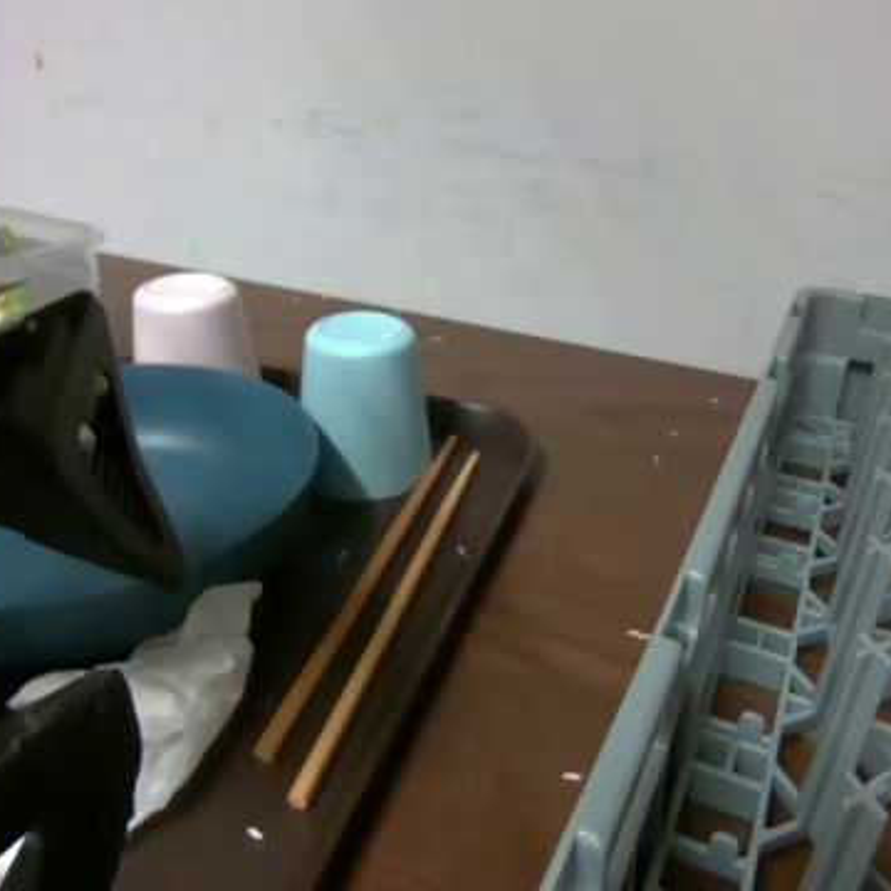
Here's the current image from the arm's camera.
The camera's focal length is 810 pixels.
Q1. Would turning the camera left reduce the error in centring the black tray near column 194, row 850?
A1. Yes

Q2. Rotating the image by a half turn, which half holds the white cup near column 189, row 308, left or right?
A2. Right

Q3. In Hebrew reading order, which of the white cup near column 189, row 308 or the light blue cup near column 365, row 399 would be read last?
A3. The white cup

